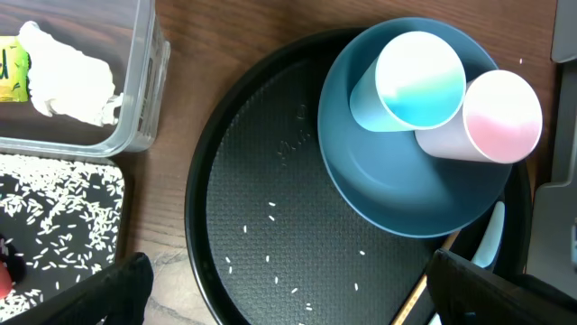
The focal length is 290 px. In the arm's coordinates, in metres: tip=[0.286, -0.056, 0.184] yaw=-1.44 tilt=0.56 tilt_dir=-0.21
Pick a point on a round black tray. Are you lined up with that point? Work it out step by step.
Round black tray: at (257, 166)
Going straight down, the gripper lands at: (249, 211)
Offset right in the picture: about 0.007 m
Offset up in the picture: about 0.043 m
Picture right, in the arm's axes = (cos(yaw), sin(yaw)) = (cos(-1.44), sin(-1.44)) = (0.130, -0.991)
Picture up, in the arm's axes = (-sin(yaw), cos(yaw)) = (0.991, 0.130)
Move = offset right * picture right + offset up * picture up = 0.007 * (0.130, -0.991) + 0.043 * (0.991, 0.130) = (0.044, -0.001) m
Target = tip + move = (0.286, -0.056) + (0.044, -0.001) = (0.330, -0.057) m
Length of the move = sqrt(0.044^2 + (-0.001)^2) = 0.044 m
Lined up (within 0.02 m)? 0.044 >= 0.02, so no
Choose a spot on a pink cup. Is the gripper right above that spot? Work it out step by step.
Pink cup: at (491, 134)
Going straight down, the gripper lands at: (249, 211)
Offset right in the picture: about 0.187 m
Offset up in the picture: about 0.067 m
Picture right, in the arm's axes = (cos(yaw), sin(yaw)) = (cos(-1.44), sin(-1.44)) = (0.130, -0.991)
Picture up, in the arm's axes = (-sin(yaw), cos(yaw)) = (0.991, 0.130)
Move = offset right * picture right + offset up * picture up = 0.187 * (0.130, -0.991) + 0.067 * (0.991, 0.130) = (0.091, -0.177) m
Target = tip + move = (0.286, -0.056) + (0.091, -0.177) = (0.377, -0.233) m
Length of the move = sqrt(0.091^2 + (-0.177)^2) = 0.199 m
Lined up (within 0.02 m)? 0.199 >= 0.02, so no
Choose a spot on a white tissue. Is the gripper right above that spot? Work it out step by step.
White tissue: at (70, 86)
Going straight down, the gripper lands at: (249, 211)
Offset right in the picture: about -0.147 m
Offset up in the picture: about 0.103 m
Picture right, in the arm's axes = (cos(yaw), sin(yaw)) = (cos(-1.44), sin(-1.44)) = (0.130, -0.991)
Picture up, in the arm's axes = (-sin(yaw), cos(yaw)) = (0.991, 0.130)
Move = offset right * picture right + offset up * picture up = -0.147 * (0.130, -0.991) + 0.103 * (0.991, 0.130) = (0.083, 0.159) m
Target = tip + move = (0.286, -0.056) + (0.083, 0.159) = (0.369, 0.103) m
Length of the move = sqrt(0.083^2 + 0.159^2) = 0.179 m
Lined up (within 0.02 m)? 0.179 >= 0.02, so no
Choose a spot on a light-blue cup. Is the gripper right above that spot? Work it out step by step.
Light-blue cup: at (407, 95)
Going straight down, the gripper lands at: (249, 211)
Offset right in the picture: about 0.137 m
Offset up in the picture: about 0.106 m
Picture right, in the arm's axes = (cos(yaw), sin(yaw)) = (cos(-1.44), sin(-1.44)) = (0.130, -0.991)
Picture up, in the arm's axes = (-sin(yaw), cos(yaw)) = (0.991, 0.130)
Move = offset right * picture right + offset up * picture up = 0.137 * (0.130, -0.991) + 0.106 * (0.991, 0.130) = (0.123, -0.122) m
Target = tip + move = (0.286, -0.056) + (0.123, -0.122) = (0.409, -0.178) m
Length of the move = sqrt(0.123^2 + (-0.122)^2) = 0.173 m
Lined up (within 0.02 m)? 0.173 >= 0.02, so no
